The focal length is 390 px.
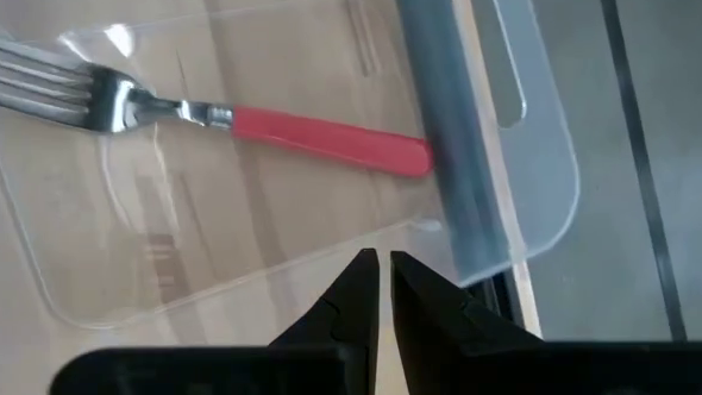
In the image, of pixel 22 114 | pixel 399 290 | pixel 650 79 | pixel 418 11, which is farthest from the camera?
pixel 650 79

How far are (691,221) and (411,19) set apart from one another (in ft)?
5.500

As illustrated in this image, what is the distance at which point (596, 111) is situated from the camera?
125.1 centimetres

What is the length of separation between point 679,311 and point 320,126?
1.703 meters

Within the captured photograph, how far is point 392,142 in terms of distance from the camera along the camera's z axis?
0.622ft

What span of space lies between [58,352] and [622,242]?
1.514 m

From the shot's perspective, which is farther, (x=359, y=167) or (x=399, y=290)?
(x=359, y=167)

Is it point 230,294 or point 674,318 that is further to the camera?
point 674,318

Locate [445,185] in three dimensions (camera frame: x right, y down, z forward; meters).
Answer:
(0.048, -0.006, 0.196)

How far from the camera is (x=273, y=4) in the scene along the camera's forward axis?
18.3cm

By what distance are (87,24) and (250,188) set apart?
0.312 ft

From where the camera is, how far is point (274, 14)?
0.601ft

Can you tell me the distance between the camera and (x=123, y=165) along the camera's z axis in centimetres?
16.2

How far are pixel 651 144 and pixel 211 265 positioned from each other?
1.603 metres

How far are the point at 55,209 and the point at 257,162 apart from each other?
0.082 metres

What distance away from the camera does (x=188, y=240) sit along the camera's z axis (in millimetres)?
168

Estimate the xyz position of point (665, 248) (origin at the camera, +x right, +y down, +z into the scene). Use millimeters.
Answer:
(1092, 176, 1328)

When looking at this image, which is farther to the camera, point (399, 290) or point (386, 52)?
point (386, 52)

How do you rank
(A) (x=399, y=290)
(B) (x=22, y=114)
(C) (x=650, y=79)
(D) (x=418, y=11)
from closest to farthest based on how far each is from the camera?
1. (A) (x=399, y=290)
2. (B) (x=22, y=114)
3. (D) (x=418, y=11)
4. (C) (x=650, y=79)

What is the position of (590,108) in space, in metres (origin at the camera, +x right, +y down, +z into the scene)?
(0.775, -0.286, 1.242)

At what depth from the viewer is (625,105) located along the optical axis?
4.236ft

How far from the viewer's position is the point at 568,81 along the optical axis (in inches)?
47.86

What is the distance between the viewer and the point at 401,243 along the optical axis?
0.643 feet
